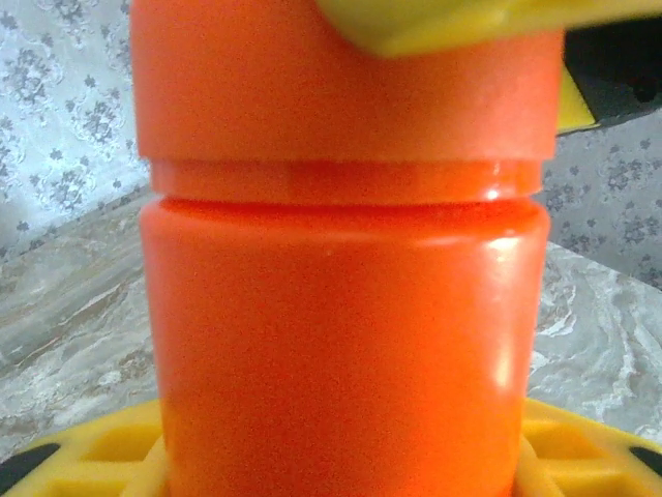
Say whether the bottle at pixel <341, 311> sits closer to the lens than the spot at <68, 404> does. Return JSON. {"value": true}
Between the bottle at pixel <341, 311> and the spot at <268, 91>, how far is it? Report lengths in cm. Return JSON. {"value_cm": 2.4}
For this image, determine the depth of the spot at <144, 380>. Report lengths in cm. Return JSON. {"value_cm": 34.6}
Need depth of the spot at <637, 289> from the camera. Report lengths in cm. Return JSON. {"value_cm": 52.8}
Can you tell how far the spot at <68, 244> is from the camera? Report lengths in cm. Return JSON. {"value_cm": 45.0}
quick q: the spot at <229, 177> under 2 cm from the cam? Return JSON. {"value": false}
